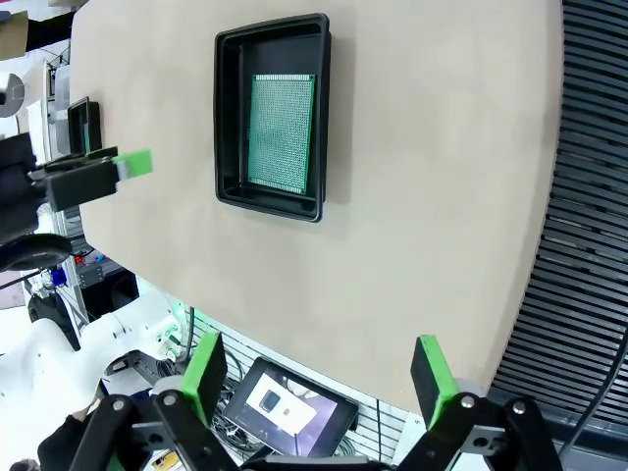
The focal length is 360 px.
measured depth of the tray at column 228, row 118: 14.1 in.
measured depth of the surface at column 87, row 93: 23.1 in.
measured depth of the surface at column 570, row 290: 8.4 in.
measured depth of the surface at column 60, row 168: 9.2 in.
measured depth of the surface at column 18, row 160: 8.1 in.
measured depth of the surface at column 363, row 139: 11.9 in.
